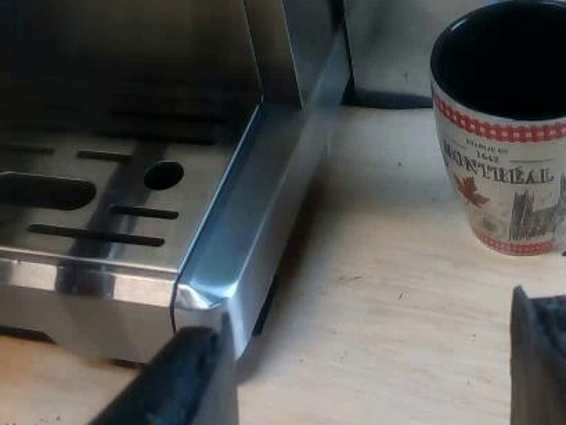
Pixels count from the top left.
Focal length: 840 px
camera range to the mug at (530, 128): 32.7 centimeters.
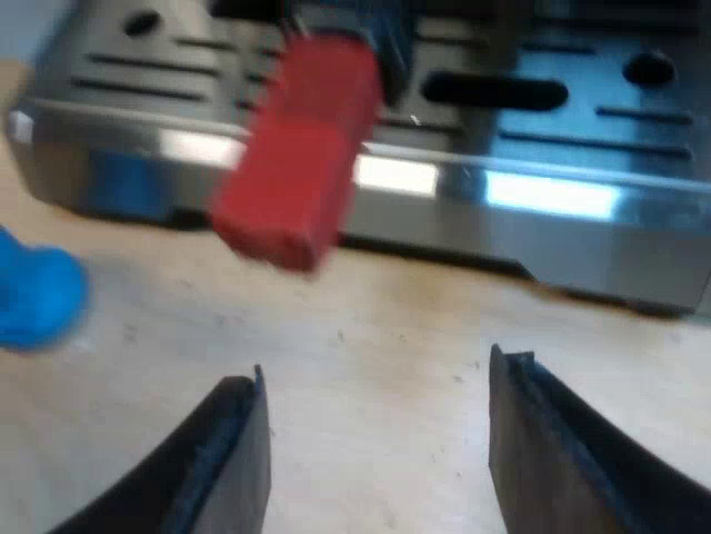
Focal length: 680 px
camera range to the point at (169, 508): 7.9 centimeters.
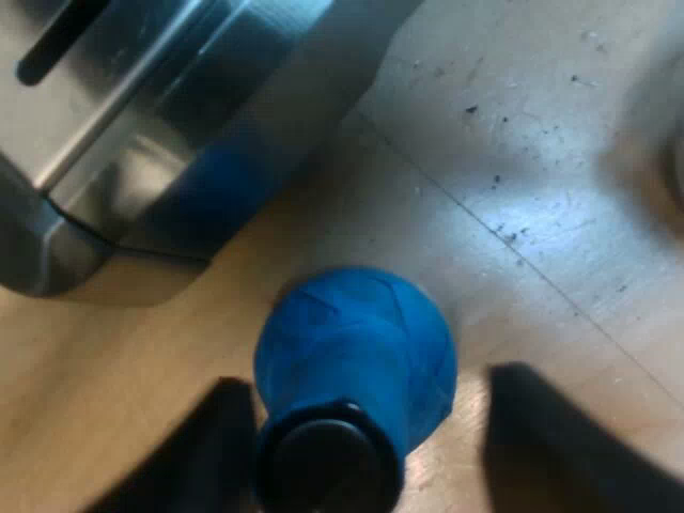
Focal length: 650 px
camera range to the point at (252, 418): 11.7 centimeters.
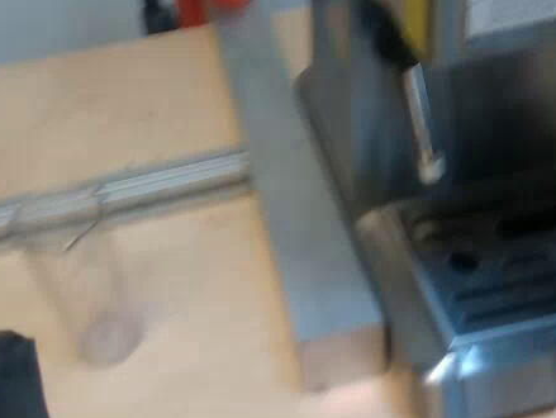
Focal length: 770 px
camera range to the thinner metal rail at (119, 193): 58.3 centimeters.
